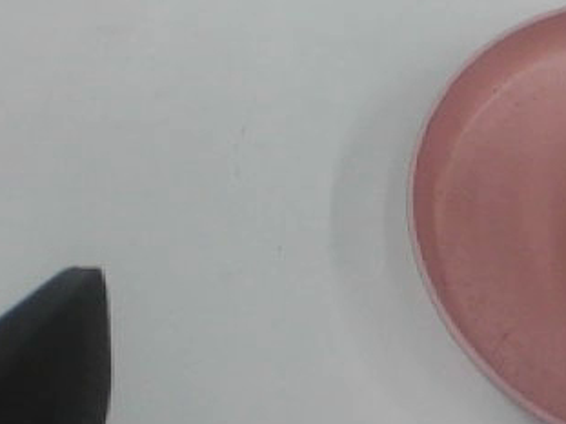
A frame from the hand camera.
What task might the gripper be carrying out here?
It may be approaching the pink plate, though the exact task isn't clear.

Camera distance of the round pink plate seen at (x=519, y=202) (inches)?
15.3 inches

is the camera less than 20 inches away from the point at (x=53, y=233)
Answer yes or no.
Yes

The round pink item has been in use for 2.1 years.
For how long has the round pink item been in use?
2.1 years

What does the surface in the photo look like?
A plain, pale grey-white surface

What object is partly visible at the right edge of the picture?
A round pink plate

